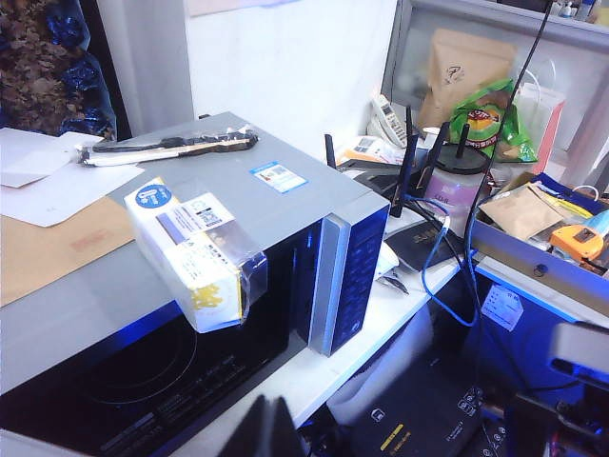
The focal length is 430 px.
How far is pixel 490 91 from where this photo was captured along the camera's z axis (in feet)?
3.210

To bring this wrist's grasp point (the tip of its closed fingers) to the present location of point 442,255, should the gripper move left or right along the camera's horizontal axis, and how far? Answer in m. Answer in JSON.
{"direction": "right", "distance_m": 0.255}

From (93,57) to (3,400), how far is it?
54.3 centimetres

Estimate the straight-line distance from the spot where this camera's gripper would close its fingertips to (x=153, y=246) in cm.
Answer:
27.6

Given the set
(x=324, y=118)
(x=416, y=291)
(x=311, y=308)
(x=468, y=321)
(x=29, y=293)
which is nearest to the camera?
(x=29, y=293)

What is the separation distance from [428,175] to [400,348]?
371 mm

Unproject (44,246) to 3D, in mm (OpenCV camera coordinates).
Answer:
(-249, 15, 402)

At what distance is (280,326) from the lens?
573 mm

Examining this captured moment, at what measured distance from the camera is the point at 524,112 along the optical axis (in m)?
0.990

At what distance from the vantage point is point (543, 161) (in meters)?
1.027

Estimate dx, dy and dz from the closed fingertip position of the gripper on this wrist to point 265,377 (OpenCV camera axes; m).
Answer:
(-0.055, 0.165, 0.500)

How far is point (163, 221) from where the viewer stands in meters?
0.348

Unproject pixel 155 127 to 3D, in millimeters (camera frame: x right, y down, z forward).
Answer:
(-316, -206, 872)

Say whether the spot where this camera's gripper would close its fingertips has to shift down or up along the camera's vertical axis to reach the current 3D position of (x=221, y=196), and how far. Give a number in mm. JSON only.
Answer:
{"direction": "up", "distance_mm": 75}

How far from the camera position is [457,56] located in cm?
106.9

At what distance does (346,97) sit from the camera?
3.538ft

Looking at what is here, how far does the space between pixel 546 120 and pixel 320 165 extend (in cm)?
66.0

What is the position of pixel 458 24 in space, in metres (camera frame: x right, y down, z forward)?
(0.379, -0.535, 1.133)

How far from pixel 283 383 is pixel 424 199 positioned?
49.3 cm

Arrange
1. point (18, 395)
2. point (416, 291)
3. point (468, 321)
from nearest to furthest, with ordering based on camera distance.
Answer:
point (18, 395) → point (416, 291) → point (468, 321)

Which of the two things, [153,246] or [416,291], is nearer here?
[153,246]

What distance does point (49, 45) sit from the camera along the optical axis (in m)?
0.622

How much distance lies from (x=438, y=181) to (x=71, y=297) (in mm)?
768

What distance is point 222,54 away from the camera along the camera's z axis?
74.4cm

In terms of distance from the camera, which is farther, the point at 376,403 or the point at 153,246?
the point at 376,403

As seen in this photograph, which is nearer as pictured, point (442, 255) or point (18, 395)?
point (18, 395)

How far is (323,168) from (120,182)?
0.244 m
